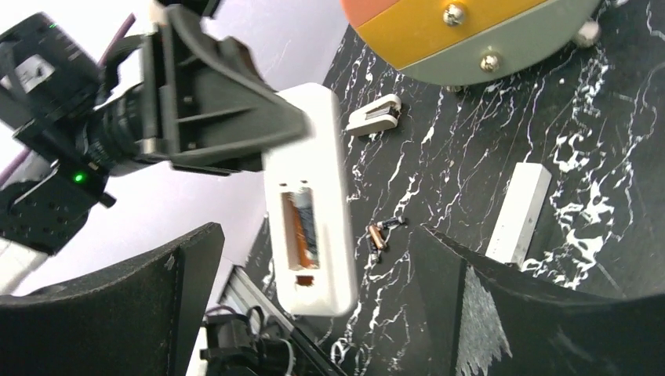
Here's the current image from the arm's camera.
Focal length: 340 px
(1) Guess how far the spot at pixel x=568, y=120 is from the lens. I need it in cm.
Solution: around 34.6 centimeters
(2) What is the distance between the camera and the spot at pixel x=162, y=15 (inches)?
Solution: around 8.4 inches
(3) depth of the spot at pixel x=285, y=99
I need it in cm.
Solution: around 19.5 centimeters
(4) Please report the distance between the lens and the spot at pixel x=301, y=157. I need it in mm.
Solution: around 190 millimeters
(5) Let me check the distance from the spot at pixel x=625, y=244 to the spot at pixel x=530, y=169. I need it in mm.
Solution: around 96 millimeters
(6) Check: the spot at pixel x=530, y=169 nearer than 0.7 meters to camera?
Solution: yes
